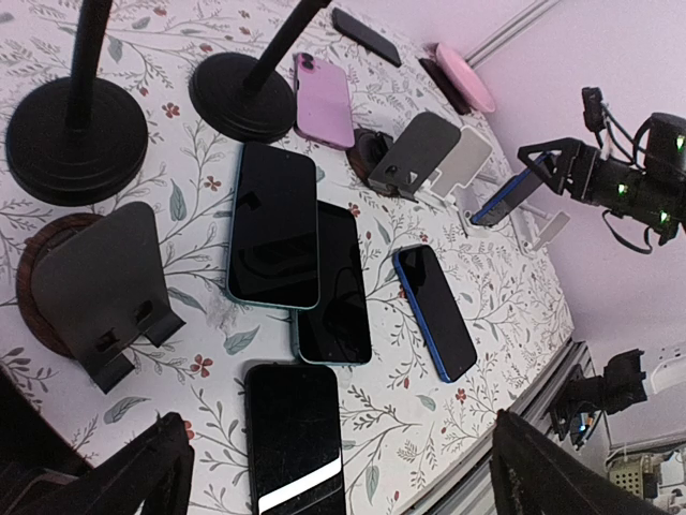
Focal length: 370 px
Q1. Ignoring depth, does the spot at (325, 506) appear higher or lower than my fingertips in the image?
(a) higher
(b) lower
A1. b

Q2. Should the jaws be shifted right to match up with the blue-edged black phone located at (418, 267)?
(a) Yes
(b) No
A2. a

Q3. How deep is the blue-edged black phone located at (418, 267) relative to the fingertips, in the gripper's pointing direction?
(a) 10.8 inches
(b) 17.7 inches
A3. a

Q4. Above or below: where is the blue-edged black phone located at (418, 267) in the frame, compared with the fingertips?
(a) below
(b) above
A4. b

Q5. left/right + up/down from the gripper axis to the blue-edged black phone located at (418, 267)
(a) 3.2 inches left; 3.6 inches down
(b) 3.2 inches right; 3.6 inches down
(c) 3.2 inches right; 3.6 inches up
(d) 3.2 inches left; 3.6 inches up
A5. b

